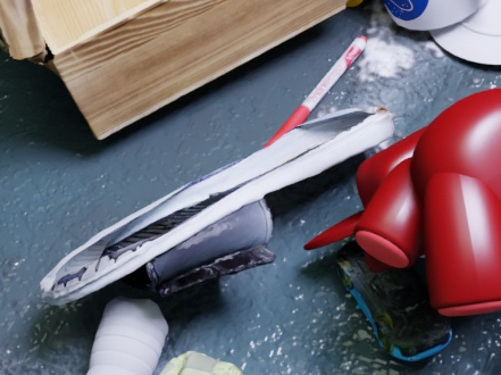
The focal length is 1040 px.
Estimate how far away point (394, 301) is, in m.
0.661
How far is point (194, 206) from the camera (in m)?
0.669
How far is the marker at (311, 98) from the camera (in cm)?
80.6
